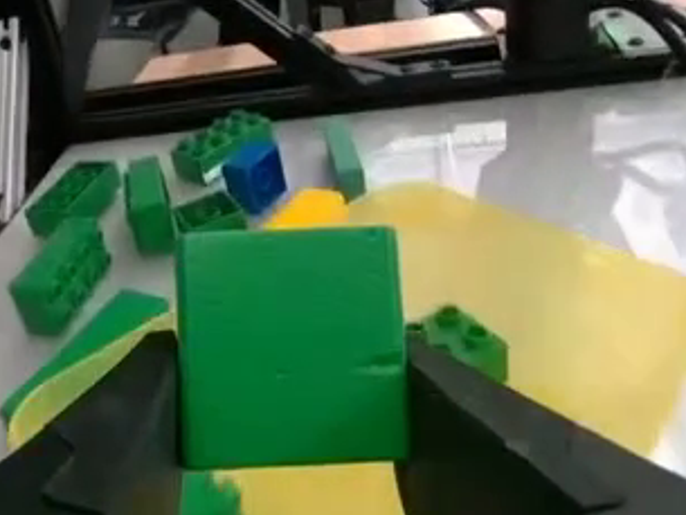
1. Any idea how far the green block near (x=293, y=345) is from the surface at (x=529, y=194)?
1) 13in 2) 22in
1) 13in
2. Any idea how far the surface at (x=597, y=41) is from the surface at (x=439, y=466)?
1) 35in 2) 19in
2) 19in
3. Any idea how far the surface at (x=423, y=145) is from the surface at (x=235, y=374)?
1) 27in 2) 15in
2) 15in
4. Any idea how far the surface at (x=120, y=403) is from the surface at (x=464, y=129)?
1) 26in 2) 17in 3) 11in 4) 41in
2) 17in
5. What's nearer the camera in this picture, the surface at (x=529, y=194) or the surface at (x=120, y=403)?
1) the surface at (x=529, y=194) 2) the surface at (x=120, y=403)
2) the surface at (x=120, y=403)
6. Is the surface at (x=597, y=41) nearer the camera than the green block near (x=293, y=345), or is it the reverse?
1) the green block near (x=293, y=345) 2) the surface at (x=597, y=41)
1) the green block near (x=293, y=345)
